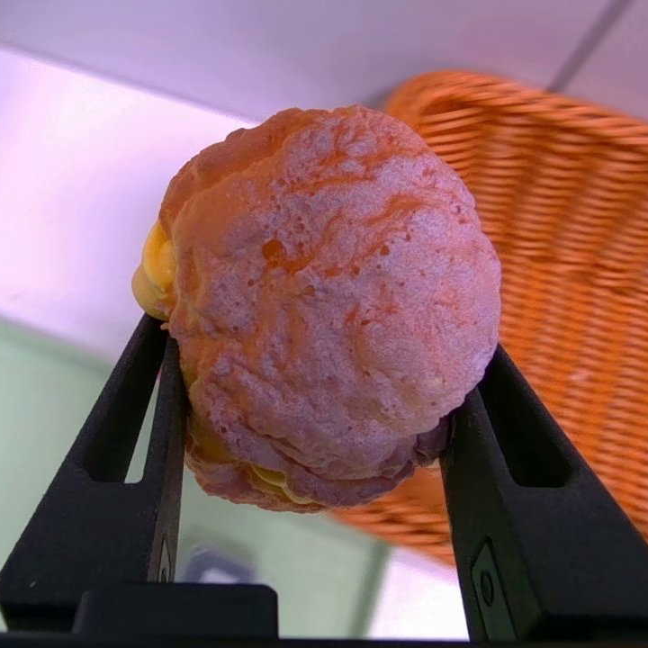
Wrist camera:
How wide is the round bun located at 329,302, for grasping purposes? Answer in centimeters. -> 5.8 centimeters
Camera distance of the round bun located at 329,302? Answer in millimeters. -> 92 millimeters
